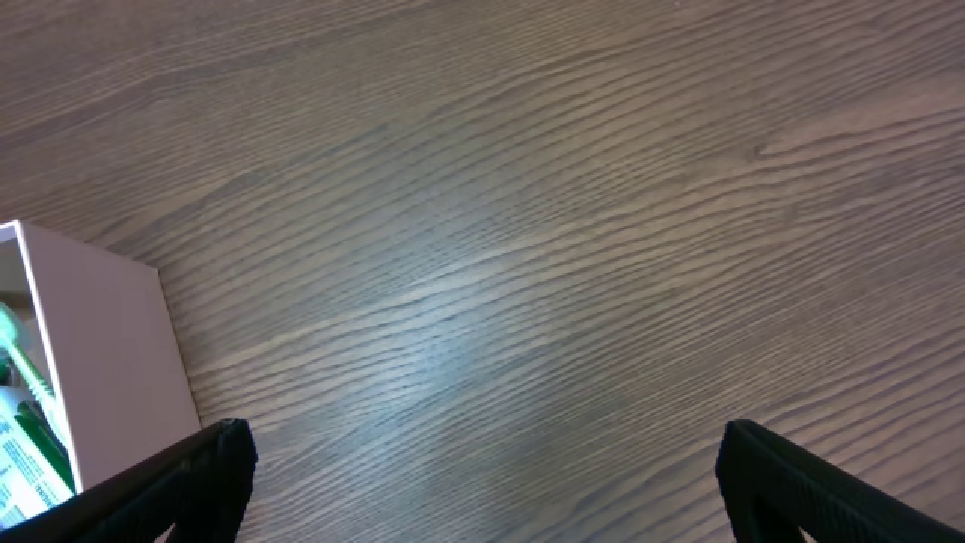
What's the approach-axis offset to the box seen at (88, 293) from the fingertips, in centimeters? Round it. 15
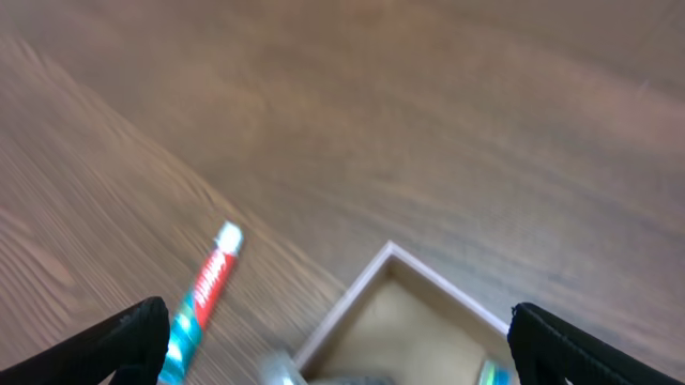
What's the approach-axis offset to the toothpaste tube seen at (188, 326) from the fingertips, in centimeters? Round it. 16
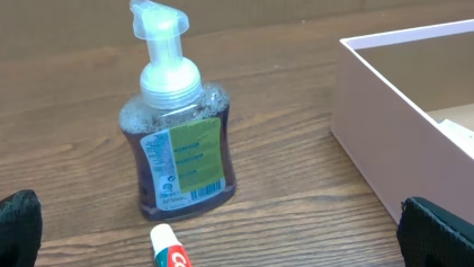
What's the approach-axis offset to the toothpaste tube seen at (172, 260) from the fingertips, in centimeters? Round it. 10
